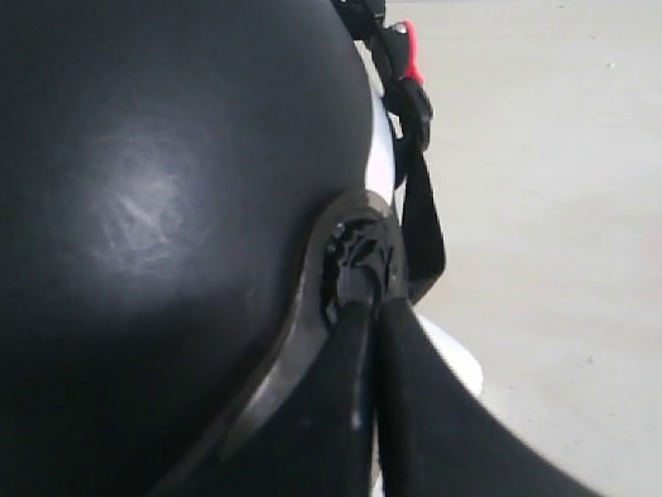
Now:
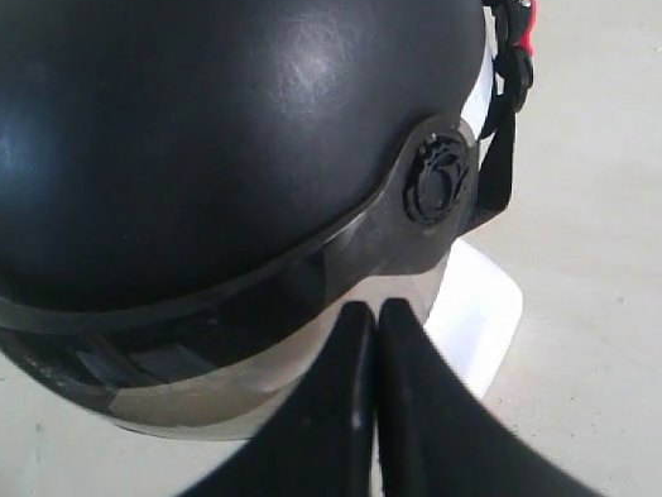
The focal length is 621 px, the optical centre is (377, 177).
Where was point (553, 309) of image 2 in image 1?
[517, 375]
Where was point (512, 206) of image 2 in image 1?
[466, 255]
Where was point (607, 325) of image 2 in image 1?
[576, 392]
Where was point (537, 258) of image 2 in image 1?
[496, 315]
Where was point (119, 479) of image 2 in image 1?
out of view
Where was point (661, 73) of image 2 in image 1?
[615, 92]
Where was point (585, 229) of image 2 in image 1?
[546, 277]
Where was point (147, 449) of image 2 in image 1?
out of view
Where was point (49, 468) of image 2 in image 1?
out of view
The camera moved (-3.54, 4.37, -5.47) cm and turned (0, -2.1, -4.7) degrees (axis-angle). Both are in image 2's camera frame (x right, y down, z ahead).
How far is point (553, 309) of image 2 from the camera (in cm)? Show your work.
Match in image 1: (517, 375)
Lens distortion: small
Corrected for the turn = (517, 375) rotated by (0, 2.1, 4.7) degrees = (524, 389)
Shift in y = 389 - 309 = 80 px
Pixels from centre = 389 - 177 = 212 px
Depth = (focal length · move down - pixels from centre · move ahead) / shift = (621 · 4.37 - 212 · (-5.47)) / 80 = (2713.77 - (-1159.64)) / 80 = 3873.41 / 80 = 48.4 cm
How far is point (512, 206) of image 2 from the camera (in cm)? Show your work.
Match in image 1: (466, 255)
Lens distortion: small
Corrected for the turn = (466, 255) rotated by (0, 2.1, 4.7) degrees = (483, 263)
Shift in y = 263 - 206 = 57 px
Pixels from centre = 263 - 177 = 86 px
Depth = (focal length · move down - pixels from centre · move ahead) / shift = (621 · 4.37 - 86 · (-5.47)) / 57 = (2713.77 - (-470.42)) / 57 = 3184.19 / 57 = 55.9 cm
